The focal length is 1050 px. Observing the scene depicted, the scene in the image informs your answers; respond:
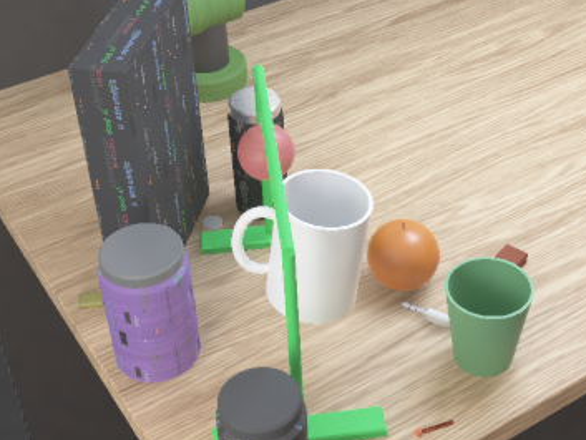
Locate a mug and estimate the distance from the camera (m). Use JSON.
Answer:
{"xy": [316, 246], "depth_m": 0.919}

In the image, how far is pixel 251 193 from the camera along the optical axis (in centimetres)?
120.2

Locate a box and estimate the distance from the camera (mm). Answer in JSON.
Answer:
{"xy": [141, 113], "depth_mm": 1017}

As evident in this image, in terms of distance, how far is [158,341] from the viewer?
3.308 ft

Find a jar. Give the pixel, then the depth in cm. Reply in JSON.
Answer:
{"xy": [150, 303], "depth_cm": 97.5}

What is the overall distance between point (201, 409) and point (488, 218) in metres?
0.414

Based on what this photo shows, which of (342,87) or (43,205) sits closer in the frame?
(43,205)

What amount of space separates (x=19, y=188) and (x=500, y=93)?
644mm

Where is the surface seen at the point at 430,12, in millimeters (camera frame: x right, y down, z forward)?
(213, -321, 1597)

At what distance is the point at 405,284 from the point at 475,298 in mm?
82

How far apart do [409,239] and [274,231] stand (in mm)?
195

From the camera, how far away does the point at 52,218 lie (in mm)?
1255

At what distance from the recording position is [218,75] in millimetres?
1417

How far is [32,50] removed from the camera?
1.468m

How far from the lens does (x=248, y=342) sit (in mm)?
1086

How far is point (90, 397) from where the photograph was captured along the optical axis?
1909 mm

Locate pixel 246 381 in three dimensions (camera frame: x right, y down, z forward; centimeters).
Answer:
(-3.7, 13.0, 86.1)

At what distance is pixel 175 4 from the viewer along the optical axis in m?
1.072
